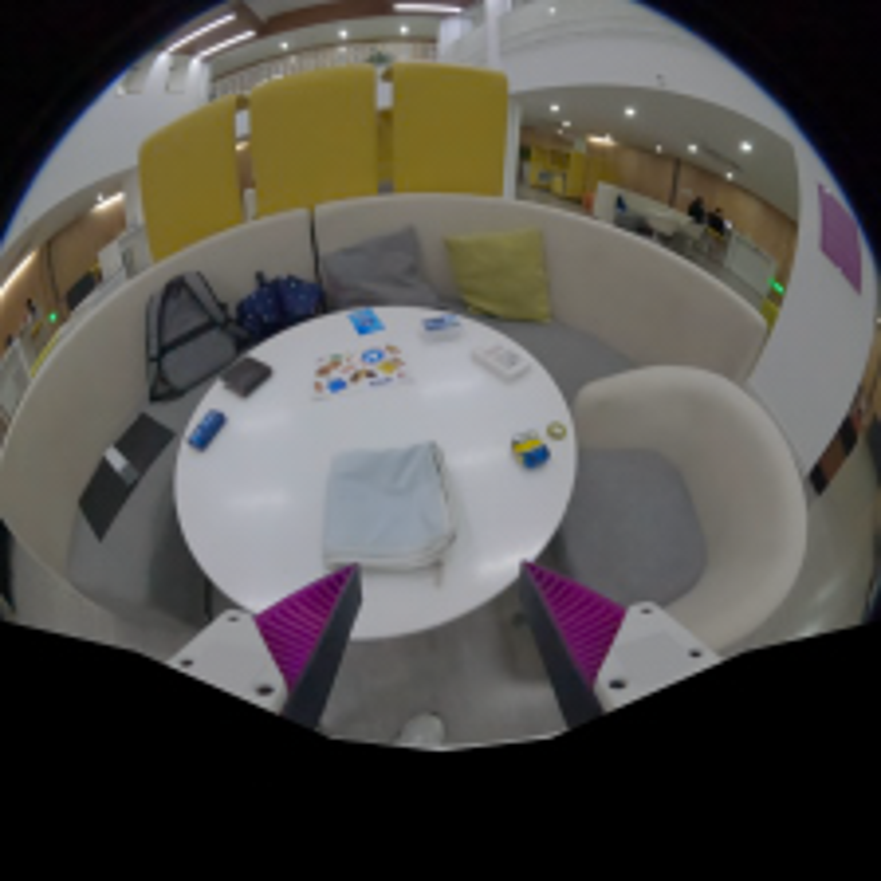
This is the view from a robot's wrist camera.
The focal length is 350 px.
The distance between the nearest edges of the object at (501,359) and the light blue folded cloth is 24cm.
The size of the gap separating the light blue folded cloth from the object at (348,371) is 17cm.
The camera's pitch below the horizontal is 51 deg.
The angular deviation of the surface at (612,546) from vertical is 89 deg.
